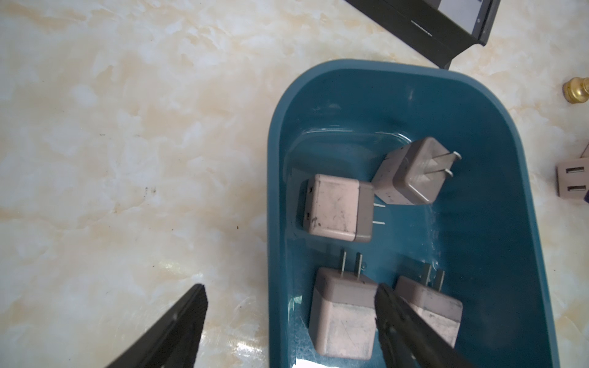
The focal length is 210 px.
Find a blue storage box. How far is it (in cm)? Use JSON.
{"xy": [354, 109], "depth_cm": 15.8}
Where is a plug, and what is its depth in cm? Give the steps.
Position in the image: (340, 205)
Edge pixels: (335, 238), (344, 178)
Size in the image = sqrt((344 - 335)**2 + (238 - 178)**2) = 61 px
Actual size ~ 4.0 cm
Distance = focal length * actual size / size in the image = 210 * 4.0 / 61 = 13.8 cm
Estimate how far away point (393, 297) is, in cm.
8.2
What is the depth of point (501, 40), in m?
0.234
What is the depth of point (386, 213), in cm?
17.8
